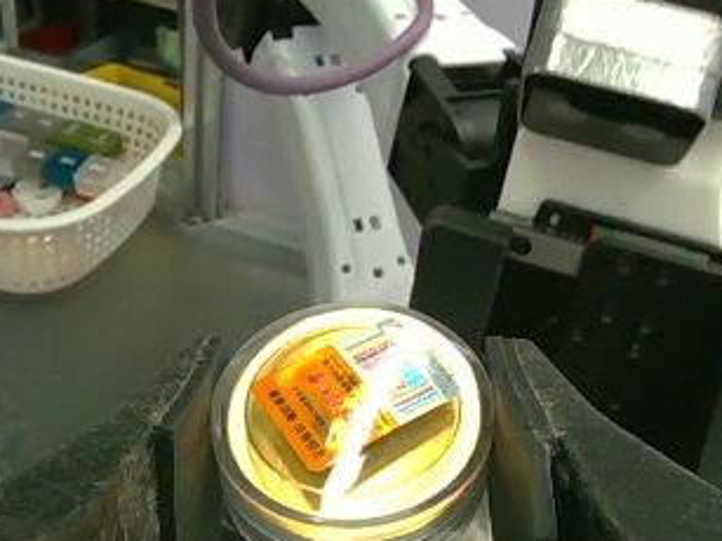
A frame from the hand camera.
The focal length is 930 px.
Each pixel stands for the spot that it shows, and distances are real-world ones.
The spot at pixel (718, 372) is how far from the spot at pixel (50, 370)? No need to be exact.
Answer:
56 centimetres
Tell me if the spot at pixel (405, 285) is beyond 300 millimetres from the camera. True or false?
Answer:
True
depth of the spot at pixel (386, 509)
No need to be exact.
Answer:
12 centimetres
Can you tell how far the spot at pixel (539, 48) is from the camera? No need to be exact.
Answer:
20 centimetres
